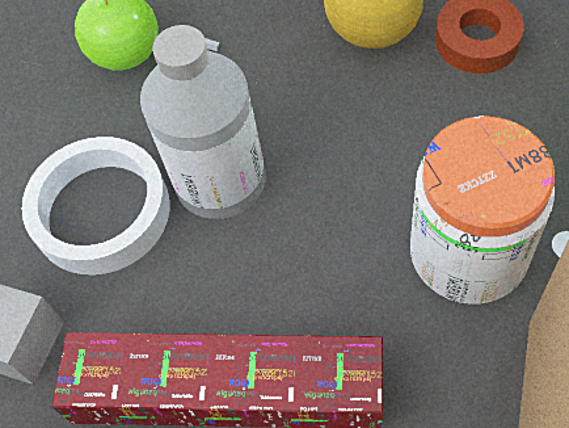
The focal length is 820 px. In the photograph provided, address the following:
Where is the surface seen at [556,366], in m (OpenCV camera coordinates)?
(0.132, 0.074, 0.396)

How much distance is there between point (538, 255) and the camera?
550mm

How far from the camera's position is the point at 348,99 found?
62.4 centimetres

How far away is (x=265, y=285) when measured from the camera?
55.8 cm

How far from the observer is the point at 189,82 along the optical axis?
47.8 centimetres

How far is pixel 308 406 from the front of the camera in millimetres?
477

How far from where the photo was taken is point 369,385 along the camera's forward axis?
479 mm

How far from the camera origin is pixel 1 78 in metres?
0.663

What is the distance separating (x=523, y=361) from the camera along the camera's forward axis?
0.517 meters

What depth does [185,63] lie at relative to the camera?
0.463m
